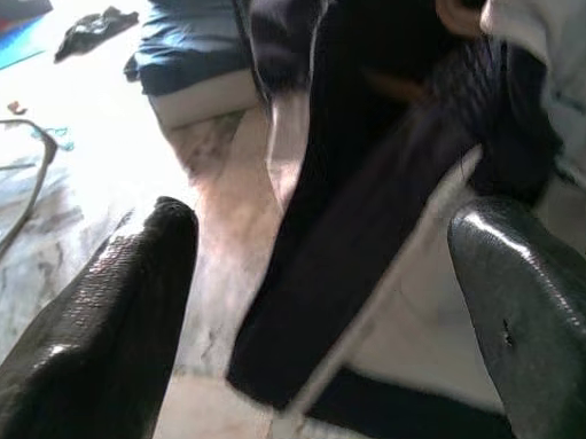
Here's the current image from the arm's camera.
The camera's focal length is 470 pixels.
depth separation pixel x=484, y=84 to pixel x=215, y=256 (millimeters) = 881
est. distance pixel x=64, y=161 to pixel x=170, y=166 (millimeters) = 349
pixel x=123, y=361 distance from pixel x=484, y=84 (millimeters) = 118
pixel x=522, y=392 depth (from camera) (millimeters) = 73
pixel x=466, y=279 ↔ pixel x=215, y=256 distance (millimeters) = 942
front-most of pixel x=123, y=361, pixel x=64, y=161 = pixel x=123, y=361
